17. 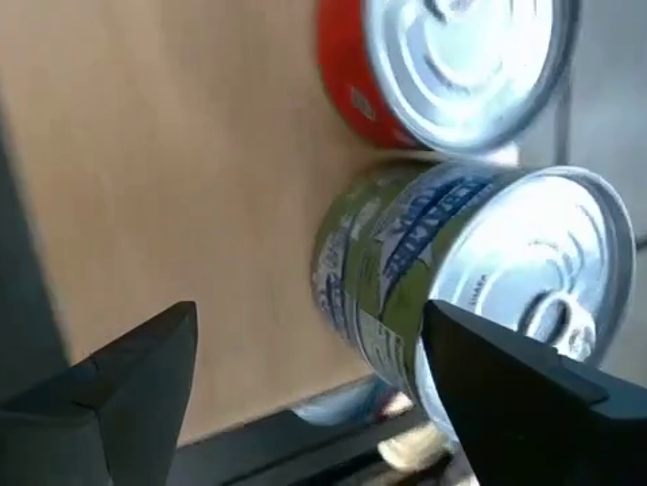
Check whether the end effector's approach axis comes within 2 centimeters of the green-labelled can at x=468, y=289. no
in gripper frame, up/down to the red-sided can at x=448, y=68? 6 centimeters up
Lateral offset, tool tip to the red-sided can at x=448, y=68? 4 centimeters right
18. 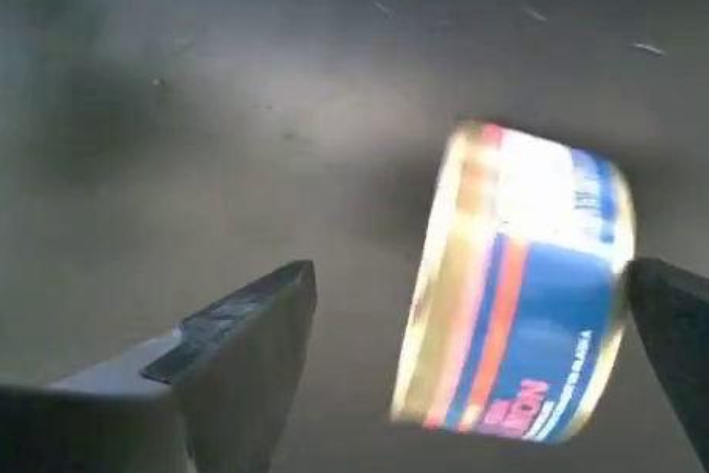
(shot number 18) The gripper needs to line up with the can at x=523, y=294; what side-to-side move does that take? 1 centimeter right
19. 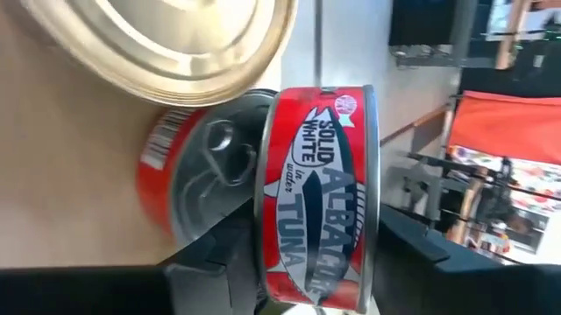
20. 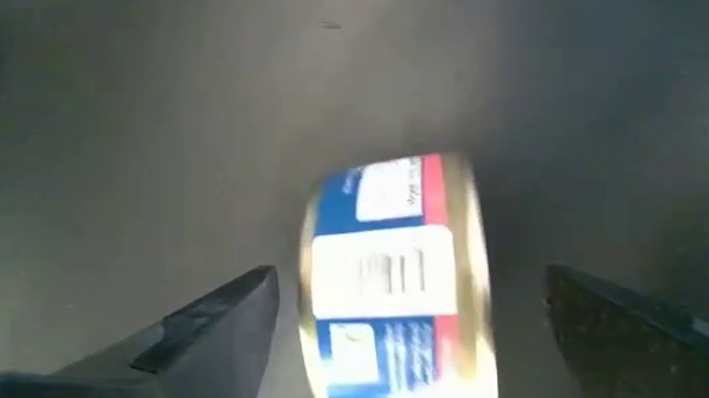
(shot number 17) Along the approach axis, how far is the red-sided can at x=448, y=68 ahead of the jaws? 5 centimeters
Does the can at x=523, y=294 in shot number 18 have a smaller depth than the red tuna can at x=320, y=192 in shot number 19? no
